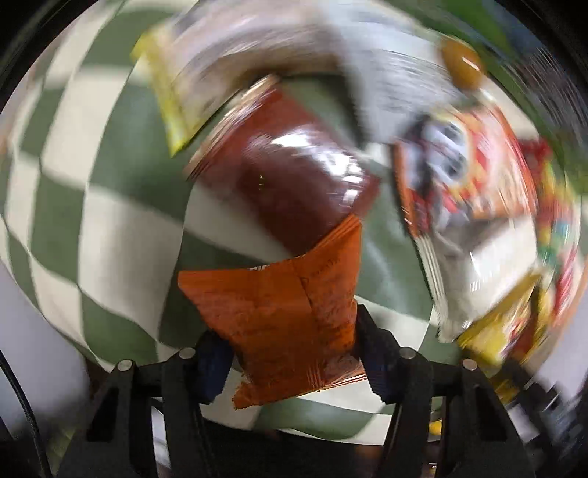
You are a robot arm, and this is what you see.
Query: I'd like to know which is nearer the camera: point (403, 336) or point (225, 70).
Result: Point (225, 70)
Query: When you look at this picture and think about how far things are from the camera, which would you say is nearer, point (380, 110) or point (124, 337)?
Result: Point (380, 110)
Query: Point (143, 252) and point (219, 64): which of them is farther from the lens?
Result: Point (143, 252)
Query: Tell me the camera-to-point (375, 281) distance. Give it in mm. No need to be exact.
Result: Roughly 124 mm
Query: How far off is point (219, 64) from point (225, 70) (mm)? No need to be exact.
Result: Roughly 6 mm
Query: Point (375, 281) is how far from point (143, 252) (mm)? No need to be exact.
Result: Roughly 147 mm
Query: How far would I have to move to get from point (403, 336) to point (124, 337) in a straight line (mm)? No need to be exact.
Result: Roughly 205 mm
